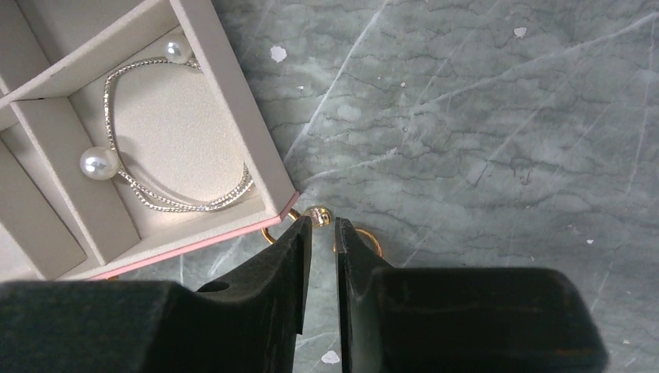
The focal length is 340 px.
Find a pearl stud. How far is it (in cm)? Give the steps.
Position in the image: (99, 159)
Opposite edges: (100, 147), (100, 179)
Size in pixels = 179 - 147 = 32 px
Actual size: about 1.5 cm
Distance = focal length * actual size / size in pixels = 340 * 1.5 / 32 = 15.9 cm
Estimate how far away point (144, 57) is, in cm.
14.6
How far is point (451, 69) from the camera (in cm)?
13.7
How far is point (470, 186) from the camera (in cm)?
14.8
